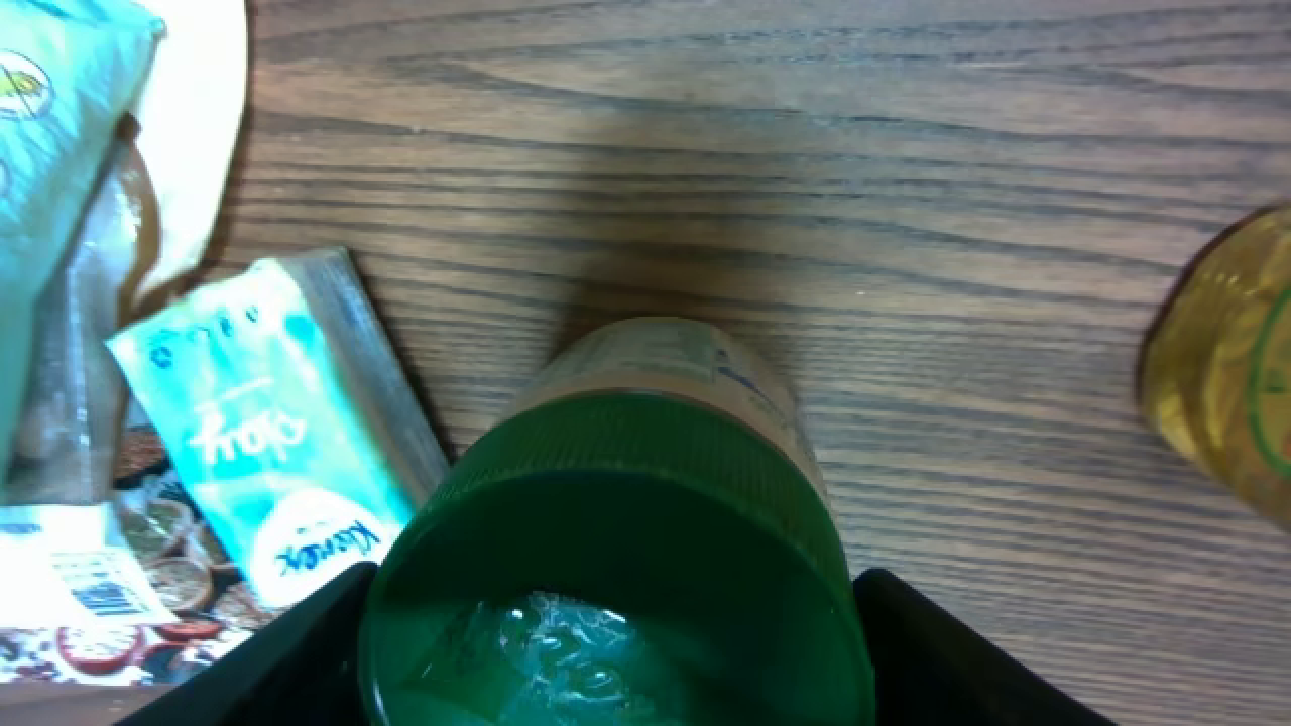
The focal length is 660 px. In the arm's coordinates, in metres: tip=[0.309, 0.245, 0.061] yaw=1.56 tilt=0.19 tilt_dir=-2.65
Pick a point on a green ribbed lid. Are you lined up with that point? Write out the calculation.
Green ribbed lid: at (620, 503)
Where the gripper would land: (638, 600)
Error right in the picture ≈ 0.000 m
Error up in the picture ≈ 0.024 m
Picture right, in the arm's axes = (cos(yaw), sin(yaw)) = (cos(1.56), sin(1.56)) = (0.011, 1.000)
Picture up, in the arm's axes = (-sin(yaw), cos(yaw)) = (-1.000, 0.011)
Move = error right × picture right + error up × picture up = 0.000 × (0.011, 1.000) + 0.024 × (-1.000, 0.011) = (-0.024, 0.000) m
Target = tip + move = (0.309, 0.245) + (-0.024, 0.000) = (0.285, 0.245) m
Distance to move = √((-0.024)² + 0.000²) = 0.024 m
Lined up (within 0.02 m)? 0.024 ≥ 0.02, so no
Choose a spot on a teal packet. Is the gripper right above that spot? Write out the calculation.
Teal packet: at (267, 380)
Where the gripper would land: (638, 600)
Error right in the picture ≈ -0.085 m
Error up in the picture ≈ 0.017 m
Picture right, in the arm's axes = (cos(yaw), sin(yaw)) = (cos(1.56), sin(1.56)) = (0.011, 1.000)
Picture up, in the arm's axes = (-sin(yaw), cos(yaw)) = (-1.000, 0.011)
Move = error right × picture right + error up × picture up = -0.085 × (0.011, 1.000) + 0.017 × (-1.000, 0.011) = (-0.018, -0.085) m
Target = tip + move = (0.309, 0.245) + (-0.018, -0.085) = (0.291, 0.160) m
Distance to move = √((-0.018)² + (-0.085)²) = 0.087 m
Lined up (within 0.02 m)? 0.087 ≥ 0.02, so no
